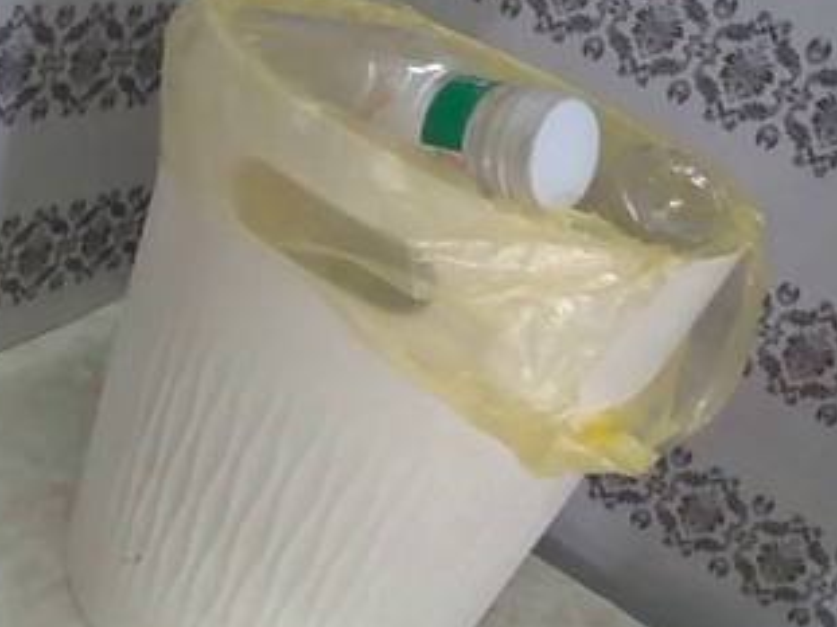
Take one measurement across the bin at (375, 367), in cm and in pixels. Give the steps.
Real size ≈ 24.7 cm
Edges: (115, 328), (667, 438)
Apparent size = √((667 − 115)² + (438 − 328)²) = 563 px
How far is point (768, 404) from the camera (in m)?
0.676
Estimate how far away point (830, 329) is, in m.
0.648
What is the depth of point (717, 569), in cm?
72.0
